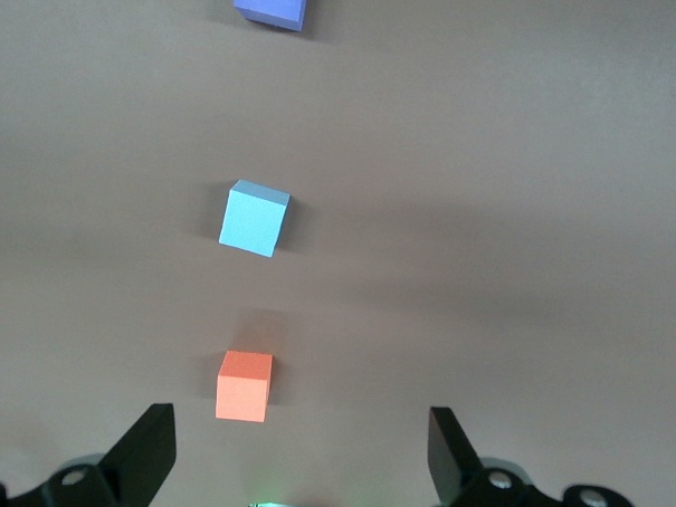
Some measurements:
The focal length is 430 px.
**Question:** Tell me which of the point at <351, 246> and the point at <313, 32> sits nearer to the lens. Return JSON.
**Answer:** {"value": "point at <313, 32>"}

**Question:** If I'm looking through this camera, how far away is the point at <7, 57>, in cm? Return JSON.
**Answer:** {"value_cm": 44.1}

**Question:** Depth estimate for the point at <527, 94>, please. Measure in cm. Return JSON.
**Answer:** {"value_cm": 47.9}

